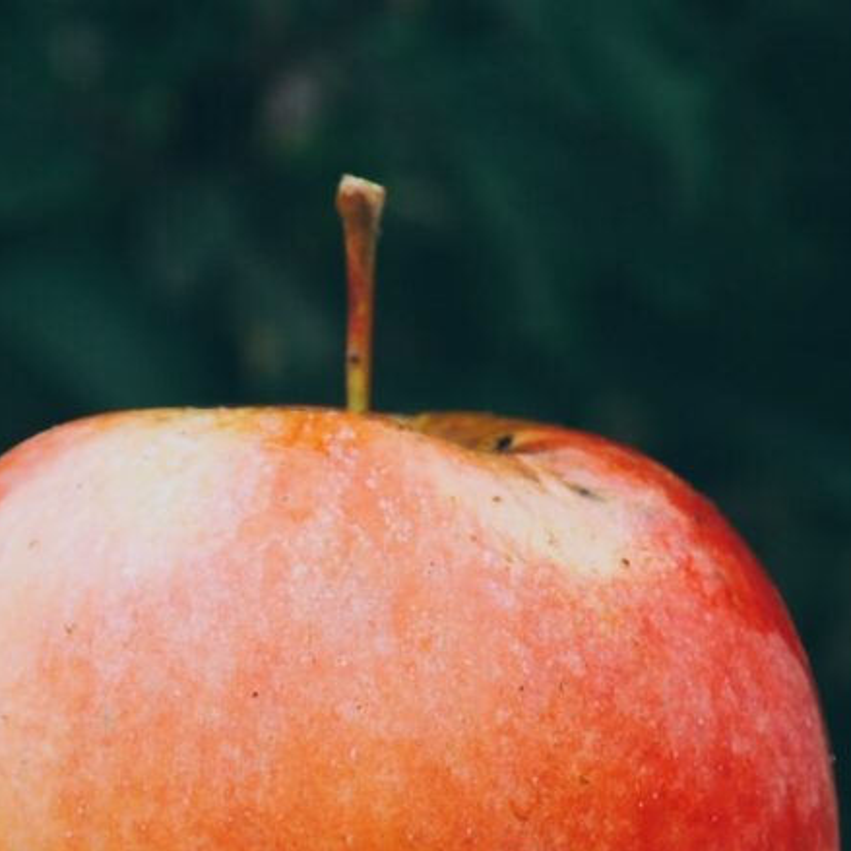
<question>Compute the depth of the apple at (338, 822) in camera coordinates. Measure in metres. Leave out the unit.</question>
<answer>0.265</answer>
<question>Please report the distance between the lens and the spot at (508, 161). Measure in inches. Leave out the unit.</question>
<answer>15.4</answer>
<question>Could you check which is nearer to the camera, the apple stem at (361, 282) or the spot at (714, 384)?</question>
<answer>apple stem at (361, 282)</answer>
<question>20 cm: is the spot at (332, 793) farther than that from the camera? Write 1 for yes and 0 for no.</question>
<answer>1</answer>
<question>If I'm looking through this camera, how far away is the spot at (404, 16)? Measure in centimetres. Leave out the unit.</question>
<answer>40.5</answer>
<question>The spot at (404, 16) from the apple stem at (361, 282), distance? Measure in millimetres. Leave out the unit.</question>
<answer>121</answer>
